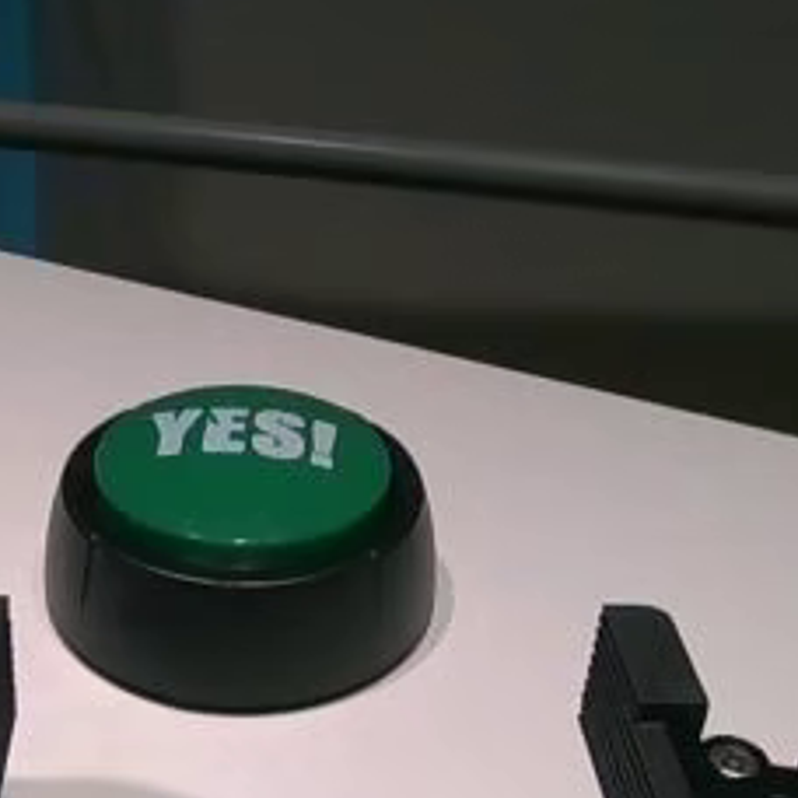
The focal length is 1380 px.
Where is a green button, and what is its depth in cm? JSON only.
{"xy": [229, 474], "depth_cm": 29.0}
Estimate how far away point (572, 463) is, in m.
0.358
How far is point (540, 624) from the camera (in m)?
0.303
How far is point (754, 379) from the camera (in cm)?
70.0
